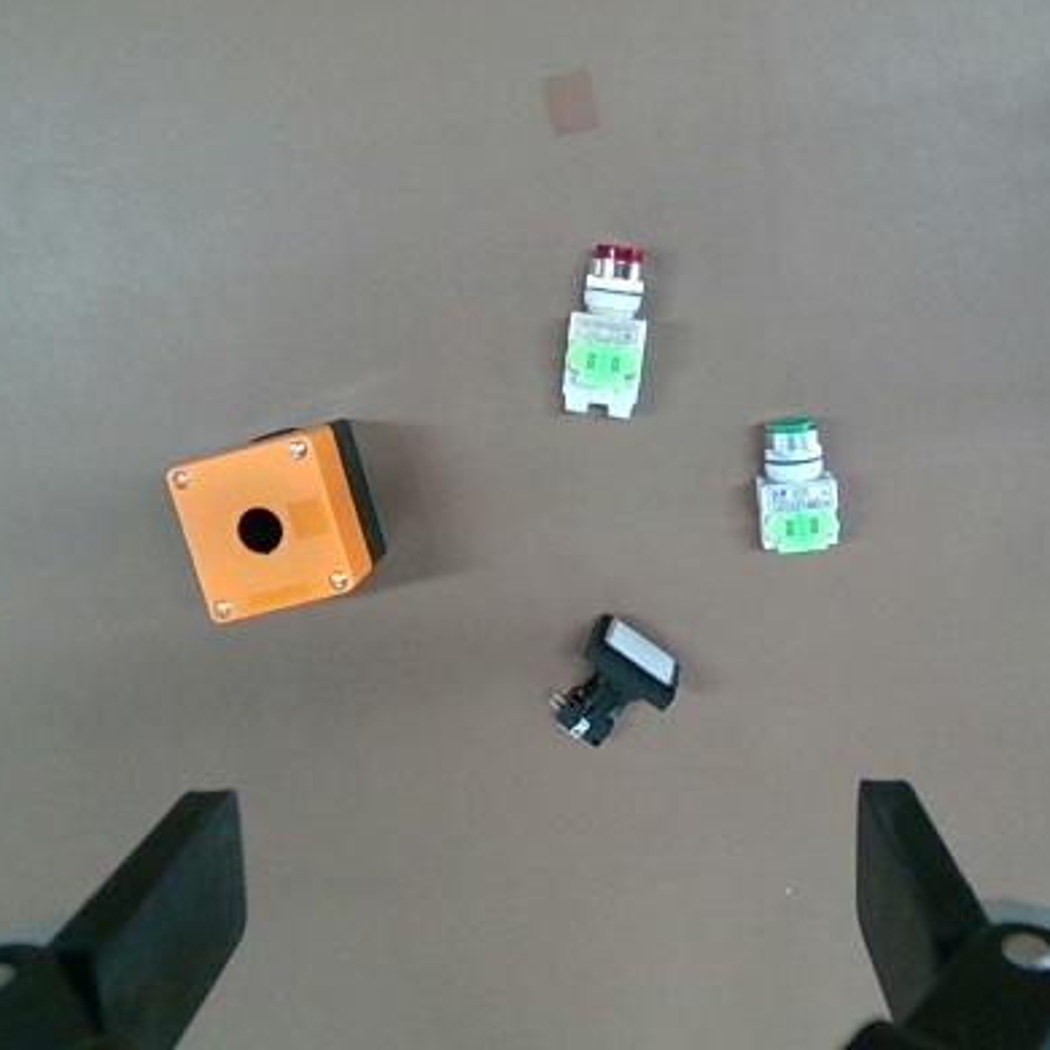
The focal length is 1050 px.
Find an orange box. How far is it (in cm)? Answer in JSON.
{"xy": [281, 526], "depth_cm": 50.5}
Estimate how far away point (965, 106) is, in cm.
51.0
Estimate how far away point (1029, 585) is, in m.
0.542
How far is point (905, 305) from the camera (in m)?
0.524
